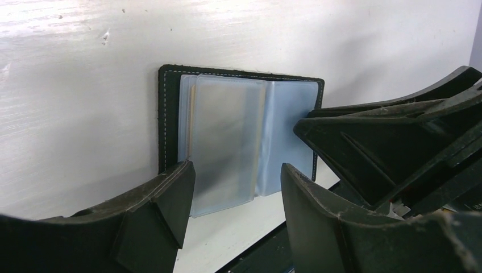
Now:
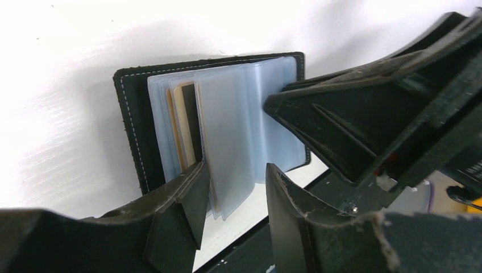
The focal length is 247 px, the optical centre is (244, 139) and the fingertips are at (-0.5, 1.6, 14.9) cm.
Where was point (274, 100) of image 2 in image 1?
[304, 124]
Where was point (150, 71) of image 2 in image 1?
[190, 71]
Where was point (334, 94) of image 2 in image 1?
[361, 126]
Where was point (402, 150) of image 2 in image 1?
[417, 182]
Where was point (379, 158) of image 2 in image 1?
[398, 187]
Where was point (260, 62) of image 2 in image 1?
[288, 82]
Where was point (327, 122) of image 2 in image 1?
[352, 149]
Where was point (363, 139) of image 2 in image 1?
[384, 168]
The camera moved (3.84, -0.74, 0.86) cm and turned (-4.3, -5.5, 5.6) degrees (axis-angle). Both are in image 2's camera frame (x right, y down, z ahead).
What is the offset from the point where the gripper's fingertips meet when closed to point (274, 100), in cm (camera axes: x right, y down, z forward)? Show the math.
Same point in image 1: (304, 124)
Lens distortion: small
Without the rotation = (304, 124) rotated by (4.3, 5.5, -5.6) degrees = (328, 97)
Shift in x = 328 - 274 = 54 px
Pixels from centre = 328 - 244 = 84 px
Depth = (focal length * move right - pixels from centre * move ahead) / shift = (247 * 3.84 - 84 * 0.86) / 54 = (948.48 - 72.24) / 54 = 876.24 / 54 = 16.2 cm
Right of the camera = (x - centre x) * depth / focal length = (274 - 244) * 16.2 / 247 = 2.0 cm
Down from the camera = (y - centre y) * depth / focal length = (100 - 139) * 16.2 / 247 = -2.6 cm
Offset = (right, down, depth) - fingertips = (2.0, -2.6, 16.2) - (-0.5, 1.6, 14.9) = (2.5, -4.2, 1.3) cm
Between the fingers? no
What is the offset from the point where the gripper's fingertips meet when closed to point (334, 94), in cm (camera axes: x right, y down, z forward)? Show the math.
Same point in image 1: (361, 126)
Lens distortion: small
Without the rotation = (361, 126) rotated by (4.3, 5.5, -5.6) degrees = (390, 93)
Shift in x = 390 - 334 = 56 px
Pixels from centre = 390 - 244 = 146 px
Depth = (focal length * move right - pixels from centre * move ahead) / shift = (247 * 3.84 - 146 * 0.86) / 56 = (948.48 - 125.56) / 56 = 822.92 / 56 = 14.7 cm
Right of the camera = (x - centre x) * depth / focal length = (334 - 244) * 14.7 / 247 = 5.4 cm
Down from the camera = (y - centre y) * depth / focal length = (94 - 139) * 14.7 / 247 = -2.7 cm
Offset = (right, down, depth) - fingertips = (5.4, -2.7, 14.7) - (-0.5, 1.6, 14.9) = (5.9, -4.3, -0.2) cm
Between the fingers? no
